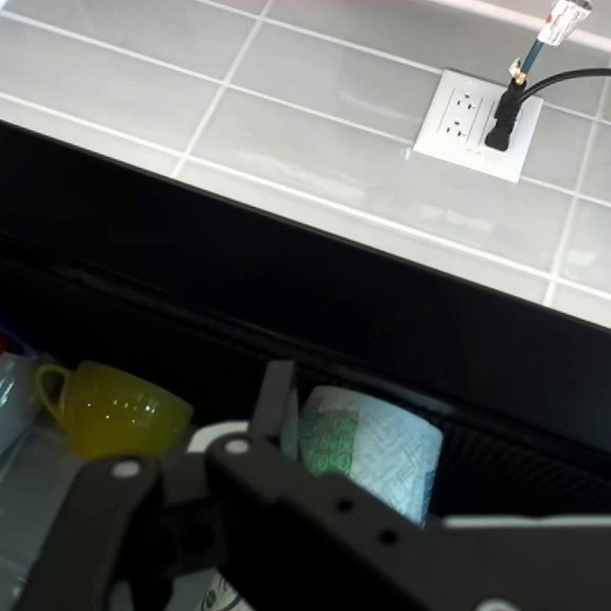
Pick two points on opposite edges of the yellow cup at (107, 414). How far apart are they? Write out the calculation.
Physical span ≈ 11.1 cm
Edge pixels: (36, 383), (171, 443)
Span in pixels = √((171 − 36)² + (443 − 383)²) = 148 px
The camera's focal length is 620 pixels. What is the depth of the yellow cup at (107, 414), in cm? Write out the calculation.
Distance from the camera = focal length × physical span / span in pixels = 620 × 11.1 / 148 = 46.5 cm
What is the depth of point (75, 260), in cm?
24.8
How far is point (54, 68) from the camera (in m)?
0.700
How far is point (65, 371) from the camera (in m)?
0.478
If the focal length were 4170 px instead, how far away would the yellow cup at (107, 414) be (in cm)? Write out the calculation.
Distance from the camera = focal length × physical span / span in pixels = 4170 × 11.1 / 148 = 312.8 cm
